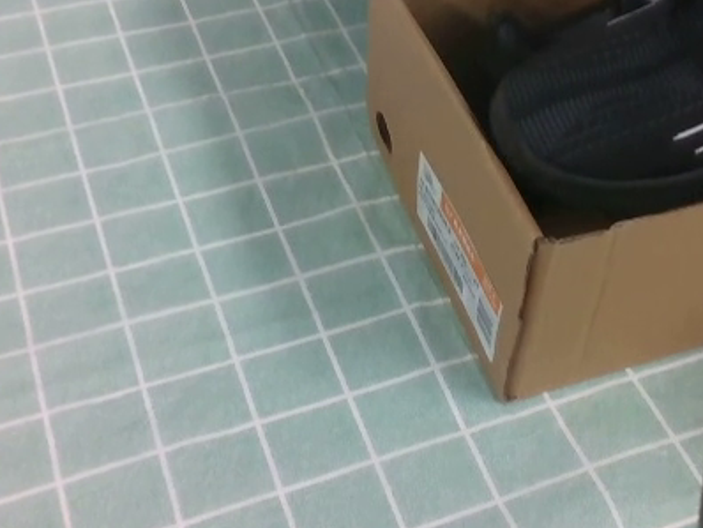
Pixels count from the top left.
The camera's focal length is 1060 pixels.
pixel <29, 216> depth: 60.4 centimetres.
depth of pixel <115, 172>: 62.5 centimetres.
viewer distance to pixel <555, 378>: 52.1 centimetres.
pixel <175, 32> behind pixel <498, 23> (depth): 15.3 centimetres.
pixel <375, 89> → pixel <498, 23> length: 8.4 centimetres.
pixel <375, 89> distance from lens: 59.8 centimetres.
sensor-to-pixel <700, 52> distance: 48.9 centimetres.
